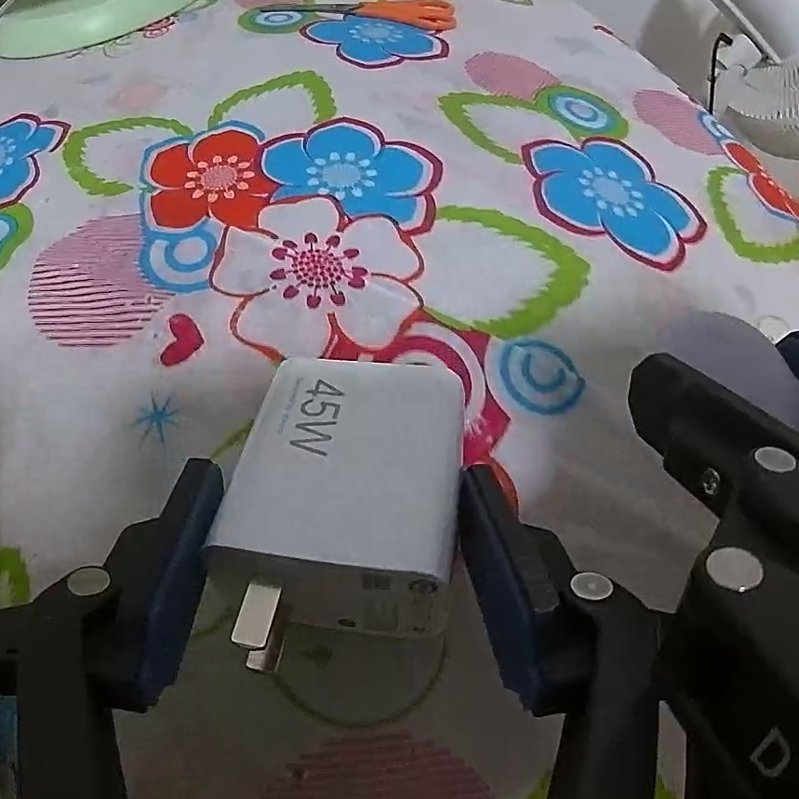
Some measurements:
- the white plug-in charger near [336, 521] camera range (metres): 0.098
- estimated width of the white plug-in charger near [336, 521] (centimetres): 4.3
